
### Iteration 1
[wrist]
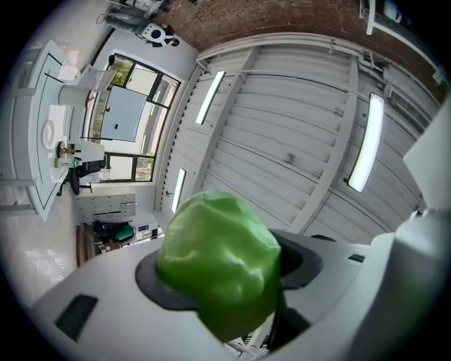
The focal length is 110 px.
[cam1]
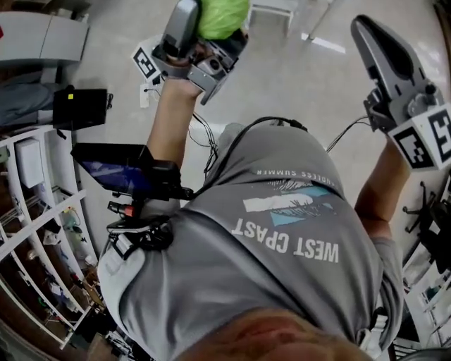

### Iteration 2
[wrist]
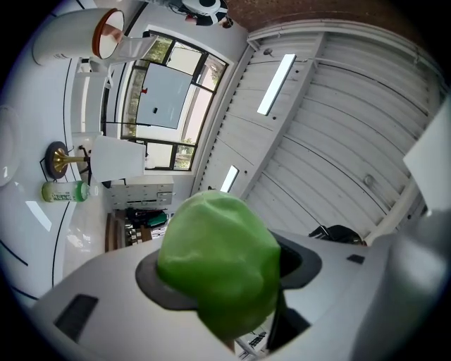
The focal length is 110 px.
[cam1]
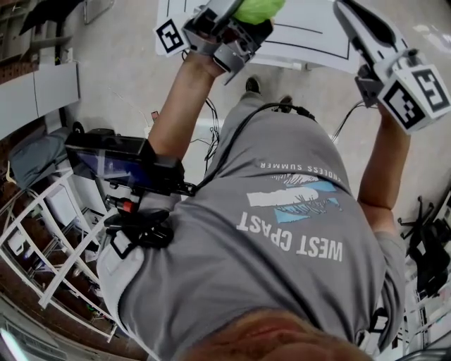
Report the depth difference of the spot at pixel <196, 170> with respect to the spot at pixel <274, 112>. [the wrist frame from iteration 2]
It's 1.94 m deeper.
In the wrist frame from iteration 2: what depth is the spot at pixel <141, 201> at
2.58 m from the camera.
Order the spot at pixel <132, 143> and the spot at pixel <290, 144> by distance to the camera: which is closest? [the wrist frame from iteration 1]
The spot at pixel <290, 144>, it seems.
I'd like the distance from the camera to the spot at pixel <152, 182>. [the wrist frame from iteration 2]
Approximately 2.54 m.
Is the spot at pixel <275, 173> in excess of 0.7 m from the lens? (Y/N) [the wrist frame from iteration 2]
Y
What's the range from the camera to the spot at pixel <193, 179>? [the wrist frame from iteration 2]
Somewhere near 3.76 m.
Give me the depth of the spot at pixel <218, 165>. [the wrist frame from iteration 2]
That's 2.95 m.
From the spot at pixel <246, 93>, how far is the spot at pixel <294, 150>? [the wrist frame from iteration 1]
Close to 1.41 m.
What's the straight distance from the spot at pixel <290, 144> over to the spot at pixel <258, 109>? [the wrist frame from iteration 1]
Roughly 0.81 m in a straight line.
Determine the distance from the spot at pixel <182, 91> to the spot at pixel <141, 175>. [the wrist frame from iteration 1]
Somewhere around 3.08 m.
